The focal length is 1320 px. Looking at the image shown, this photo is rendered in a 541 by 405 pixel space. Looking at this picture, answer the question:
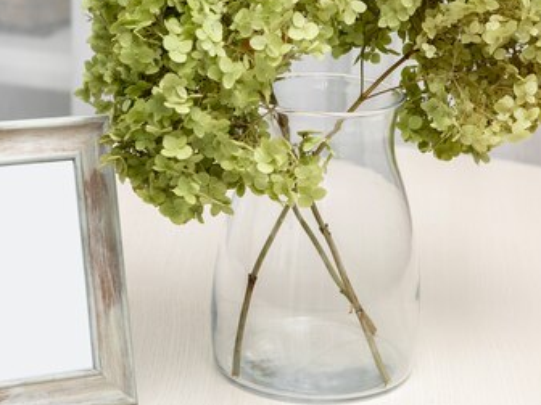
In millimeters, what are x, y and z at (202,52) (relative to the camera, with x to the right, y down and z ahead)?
(-40, -87, 767)

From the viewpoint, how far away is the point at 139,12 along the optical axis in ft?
2.56

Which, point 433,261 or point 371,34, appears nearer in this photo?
point 371,34

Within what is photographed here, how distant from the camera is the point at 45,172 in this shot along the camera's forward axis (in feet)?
2.89

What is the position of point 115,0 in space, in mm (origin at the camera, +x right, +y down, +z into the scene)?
(-97, -126, 820)

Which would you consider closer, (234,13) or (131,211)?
(234,13)

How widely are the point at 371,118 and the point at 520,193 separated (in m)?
0.51

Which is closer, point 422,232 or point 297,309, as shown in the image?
point 297,309

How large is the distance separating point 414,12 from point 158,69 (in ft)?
0.60

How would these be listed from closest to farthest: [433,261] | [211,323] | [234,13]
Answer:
[234,13] < [211,323] < [433,261]

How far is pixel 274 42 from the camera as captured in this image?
770 millimetres

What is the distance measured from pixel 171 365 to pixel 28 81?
1075 mm

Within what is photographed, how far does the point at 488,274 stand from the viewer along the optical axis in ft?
3.75

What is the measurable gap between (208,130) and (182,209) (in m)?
0.06

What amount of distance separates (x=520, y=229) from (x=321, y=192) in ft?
1.62

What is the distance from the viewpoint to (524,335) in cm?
102

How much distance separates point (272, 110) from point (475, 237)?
1.46ft

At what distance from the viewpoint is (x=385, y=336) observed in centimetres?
93

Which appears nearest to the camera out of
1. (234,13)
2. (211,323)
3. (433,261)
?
(234,13)

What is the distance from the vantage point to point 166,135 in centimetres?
79

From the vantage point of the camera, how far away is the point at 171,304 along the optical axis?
41.7 inches

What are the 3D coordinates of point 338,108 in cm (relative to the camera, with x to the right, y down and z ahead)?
(5, -7, 93)

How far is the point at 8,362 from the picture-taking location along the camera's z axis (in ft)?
2.82
